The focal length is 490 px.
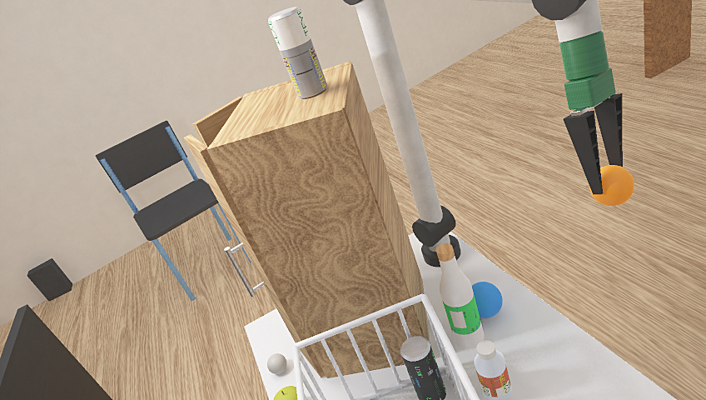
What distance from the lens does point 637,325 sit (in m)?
1.71

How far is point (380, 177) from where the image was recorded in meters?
0.89

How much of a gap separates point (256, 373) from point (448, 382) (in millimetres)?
1383

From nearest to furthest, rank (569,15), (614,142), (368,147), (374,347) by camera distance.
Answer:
(569,15)
(614,142)
(368,147)
(374,347)

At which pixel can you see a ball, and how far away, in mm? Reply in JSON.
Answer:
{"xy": [487, 299], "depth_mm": 964}

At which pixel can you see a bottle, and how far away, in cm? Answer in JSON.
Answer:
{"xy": [492, 372], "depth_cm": 80.4}

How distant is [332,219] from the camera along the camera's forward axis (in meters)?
0.80

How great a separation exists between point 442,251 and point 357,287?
0.16m

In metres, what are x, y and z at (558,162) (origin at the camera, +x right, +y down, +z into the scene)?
(1.138, -0.205, 2.693)

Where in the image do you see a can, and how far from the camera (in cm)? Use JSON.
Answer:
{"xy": [298, 52], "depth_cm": 75.0}

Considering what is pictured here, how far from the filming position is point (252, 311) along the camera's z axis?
2.45 metres

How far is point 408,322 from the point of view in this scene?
910 mm

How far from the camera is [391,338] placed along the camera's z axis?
936 millimetres

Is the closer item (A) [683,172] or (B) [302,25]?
(B) [302,25]

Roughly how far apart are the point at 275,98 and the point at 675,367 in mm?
1519

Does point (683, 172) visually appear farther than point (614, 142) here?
Yes

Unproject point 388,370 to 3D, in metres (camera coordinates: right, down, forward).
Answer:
(0.071, 0.341, 0.974)

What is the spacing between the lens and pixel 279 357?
1045 mm

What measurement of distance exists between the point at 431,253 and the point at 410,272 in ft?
0.70

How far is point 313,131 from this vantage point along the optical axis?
0.71 m
